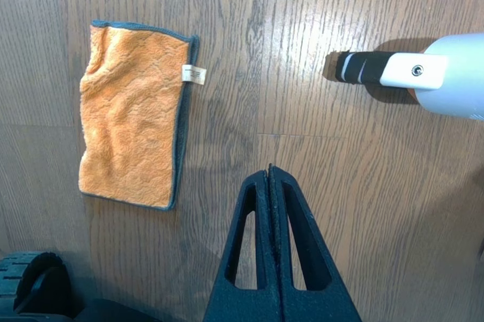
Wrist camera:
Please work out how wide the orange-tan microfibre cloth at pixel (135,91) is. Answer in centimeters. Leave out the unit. 13.9
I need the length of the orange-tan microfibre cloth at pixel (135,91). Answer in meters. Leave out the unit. 0.236
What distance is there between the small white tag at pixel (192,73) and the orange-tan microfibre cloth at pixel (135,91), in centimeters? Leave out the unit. 7.8
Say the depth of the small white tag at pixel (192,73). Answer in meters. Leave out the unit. 0.435
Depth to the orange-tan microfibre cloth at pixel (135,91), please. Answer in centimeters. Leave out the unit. 44.5
